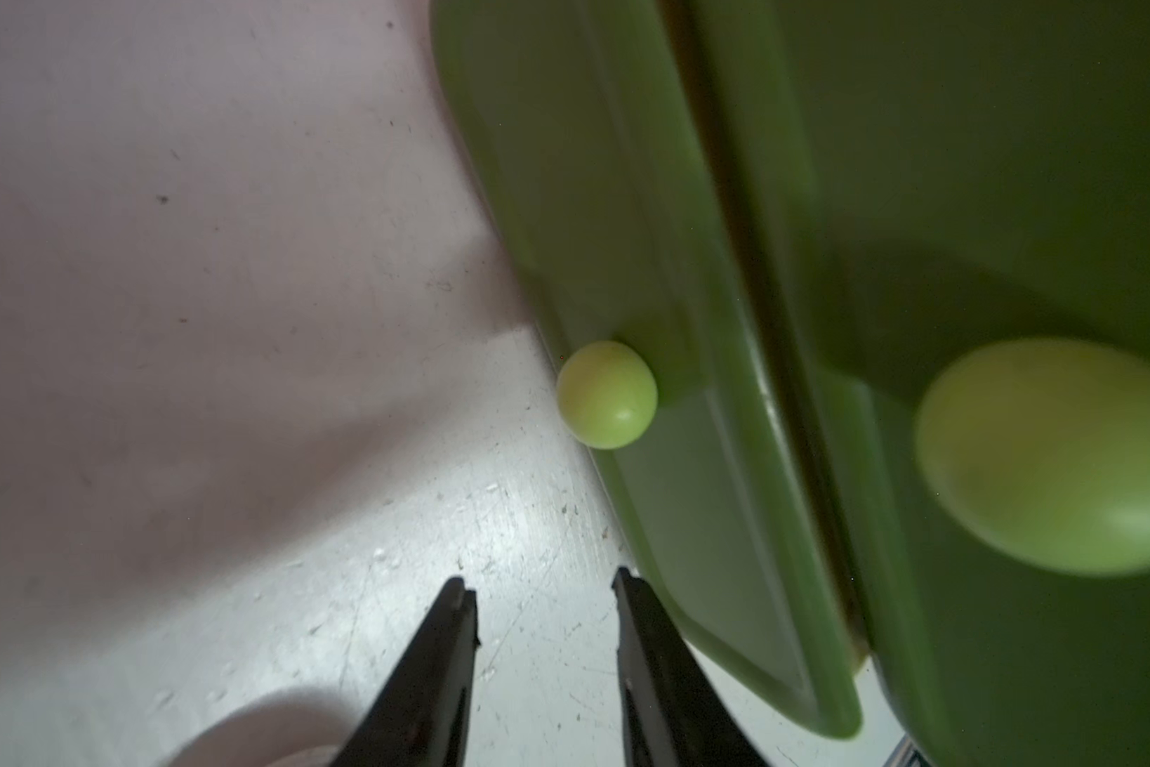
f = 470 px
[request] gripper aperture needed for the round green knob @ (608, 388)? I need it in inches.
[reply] 0.9 in
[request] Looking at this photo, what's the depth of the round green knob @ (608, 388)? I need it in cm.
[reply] 10.8 cm
